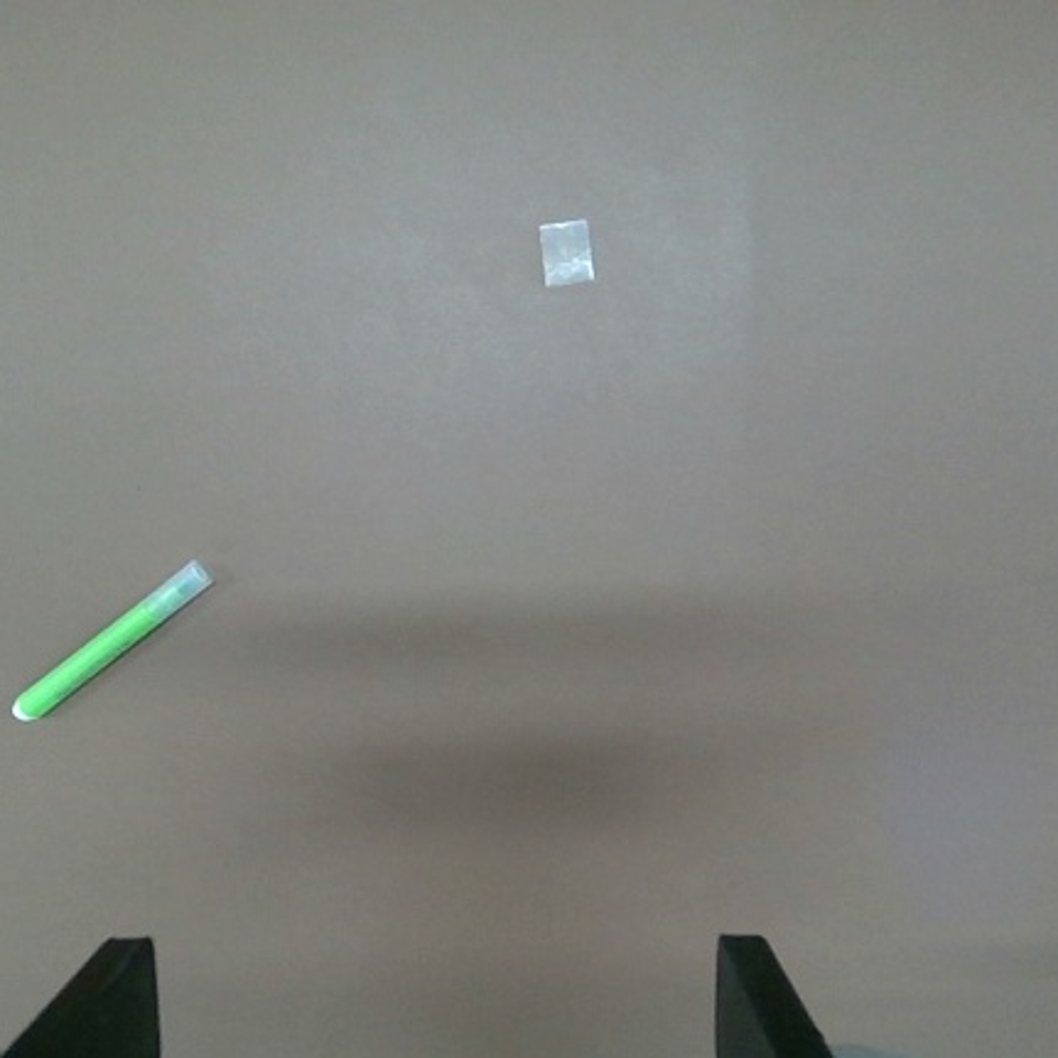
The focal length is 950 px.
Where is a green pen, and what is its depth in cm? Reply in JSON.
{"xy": [192, 578], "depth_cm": 50.4}
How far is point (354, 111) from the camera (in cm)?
46.3
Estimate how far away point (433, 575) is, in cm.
50.4
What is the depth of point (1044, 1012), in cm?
53.9
